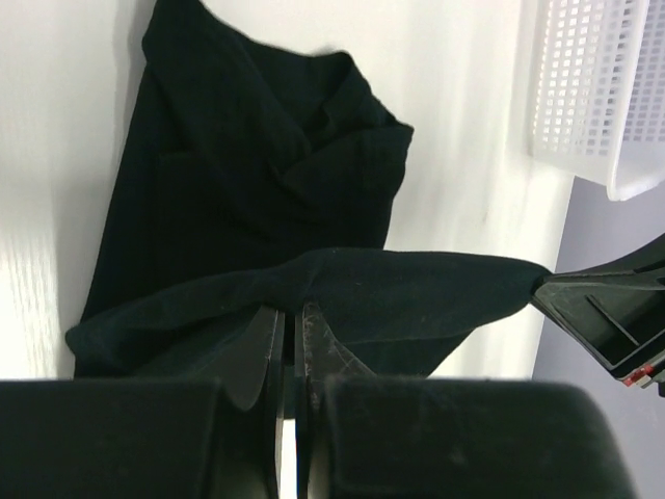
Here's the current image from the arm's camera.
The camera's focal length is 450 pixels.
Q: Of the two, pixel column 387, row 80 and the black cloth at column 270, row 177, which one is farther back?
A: pixel column 387, row 80
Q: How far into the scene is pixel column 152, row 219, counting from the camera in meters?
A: 0.25 m
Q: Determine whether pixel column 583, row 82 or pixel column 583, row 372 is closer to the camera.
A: pixel column 583, row 82
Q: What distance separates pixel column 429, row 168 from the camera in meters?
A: 0.44 m
